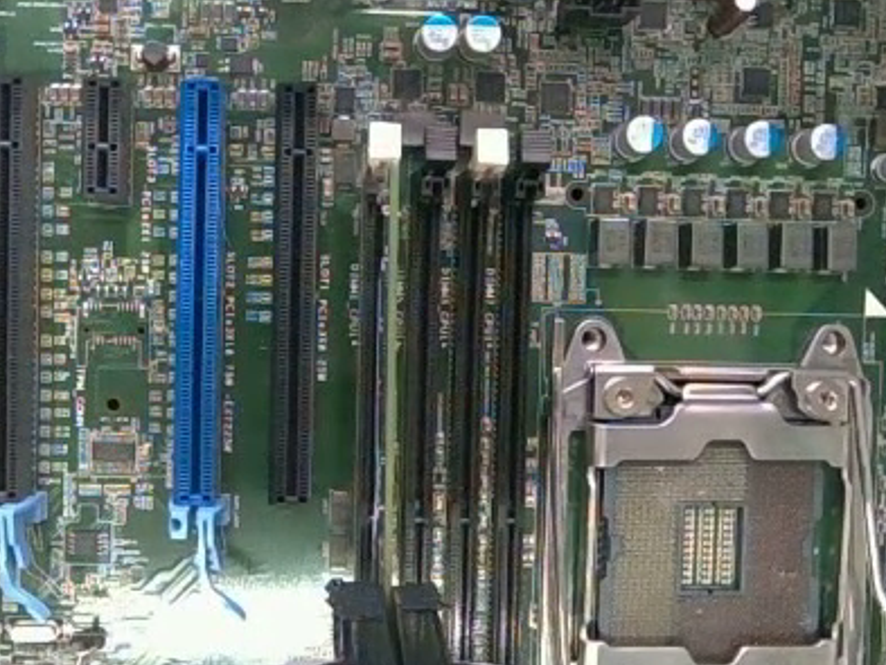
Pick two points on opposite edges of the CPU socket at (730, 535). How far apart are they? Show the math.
Physical size ≈ 7.8 cm
Endpoints: (539, 530), (877, 540)
Size in the image = √((877 - 539)² + (540 - 530)²) = 338 px
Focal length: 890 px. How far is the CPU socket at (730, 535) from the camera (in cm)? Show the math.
Distance = focal length × physical size / size in the image = 890 × 7.8 / 338 = 20.5 cm
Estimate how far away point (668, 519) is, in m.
0.201
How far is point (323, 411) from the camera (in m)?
0.200
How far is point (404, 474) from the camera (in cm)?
20.0
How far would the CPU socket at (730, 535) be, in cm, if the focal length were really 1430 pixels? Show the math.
Distance = focal length × physical size / size in the image = 1430 × 7.8 / 338 = 33.0 cm
